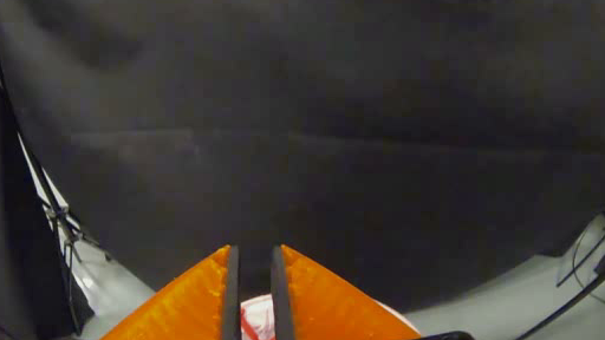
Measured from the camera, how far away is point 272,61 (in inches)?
20.64

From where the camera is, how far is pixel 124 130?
0.579 m

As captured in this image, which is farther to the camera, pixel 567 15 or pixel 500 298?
pixel 500 298

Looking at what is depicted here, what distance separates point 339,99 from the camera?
561 millimetres

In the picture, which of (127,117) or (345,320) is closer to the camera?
(345,320)

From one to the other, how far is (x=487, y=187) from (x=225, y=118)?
0.504 metres

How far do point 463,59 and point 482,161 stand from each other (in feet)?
0.722

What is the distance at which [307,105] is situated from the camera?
0.566 metres

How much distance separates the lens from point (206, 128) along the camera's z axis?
22.90 inches

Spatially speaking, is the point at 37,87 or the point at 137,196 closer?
the point at 37,87

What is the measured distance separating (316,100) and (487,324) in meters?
0.886

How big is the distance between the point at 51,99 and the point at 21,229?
325 mm

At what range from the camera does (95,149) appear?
608 mm

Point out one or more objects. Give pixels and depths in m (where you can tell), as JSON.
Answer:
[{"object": "pale grey floor", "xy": [512, 306], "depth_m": 0.933}, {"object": "pink laundry hamper", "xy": [260, 318]}]

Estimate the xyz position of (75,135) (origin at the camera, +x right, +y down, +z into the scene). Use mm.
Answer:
(-405, -55, 587)

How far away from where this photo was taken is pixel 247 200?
67.8cm

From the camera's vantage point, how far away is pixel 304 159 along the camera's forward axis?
0.625m

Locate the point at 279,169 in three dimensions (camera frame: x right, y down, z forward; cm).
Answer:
(-3.8, -0.1, 63.6)
